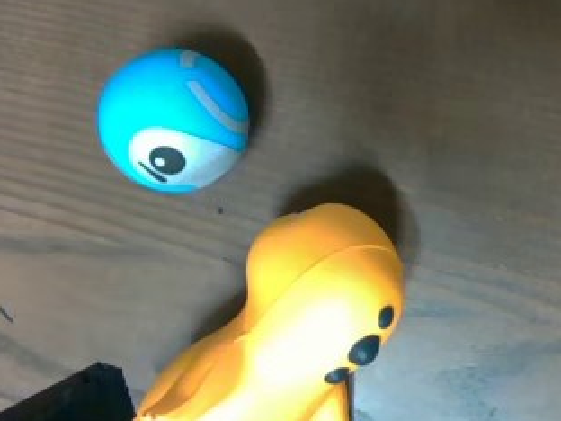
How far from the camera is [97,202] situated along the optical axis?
0.299 meters

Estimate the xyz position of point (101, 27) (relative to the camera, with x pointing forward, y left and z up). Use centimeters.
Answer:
(29.6, 8.3, 8.7)

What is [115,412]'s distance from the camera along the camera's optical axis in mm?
102

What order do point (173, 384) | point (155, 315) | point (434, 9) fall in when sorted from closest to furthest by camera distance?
point (173, 384), point (434, 9), point (155, 315)

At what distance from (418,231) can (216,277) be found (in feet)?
0.319

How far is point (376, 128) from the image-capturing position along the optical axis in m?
0.269

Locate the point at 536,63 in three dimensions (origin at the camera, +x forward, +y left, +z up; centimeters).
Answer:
(25.2, -11.8, 6.8)

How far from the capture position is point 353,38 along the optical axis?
270mm

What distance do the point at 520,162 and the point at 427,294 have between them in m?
0.075

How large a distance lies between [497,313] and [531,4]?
0.145 meters

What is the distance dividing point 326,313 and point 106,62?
0.553 ft

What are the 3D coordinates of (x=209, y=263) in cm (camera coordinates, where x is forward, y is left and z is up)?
(28.8, 3.2, -2.5)

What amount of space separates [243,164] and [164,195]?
0.040 meters

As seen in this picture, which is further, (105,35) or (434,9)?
(105,35)

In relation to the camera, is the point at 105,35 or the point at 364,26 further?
the point at 105,35

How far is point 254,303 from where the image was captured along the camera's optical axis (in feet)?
0.744

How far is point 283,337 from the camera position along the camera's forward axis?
21.5 centimetres

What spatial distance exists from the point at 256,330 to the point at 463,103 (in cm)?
13.7

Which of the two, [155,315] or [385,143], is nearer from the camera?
[385,143]

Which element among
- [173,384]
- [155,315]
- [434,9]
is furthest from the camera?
[155,315]

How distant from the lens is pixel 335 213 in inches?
8.99

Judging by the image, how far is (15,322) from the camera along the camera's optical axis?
0.310 m

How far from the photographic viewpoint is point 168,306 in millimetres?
293
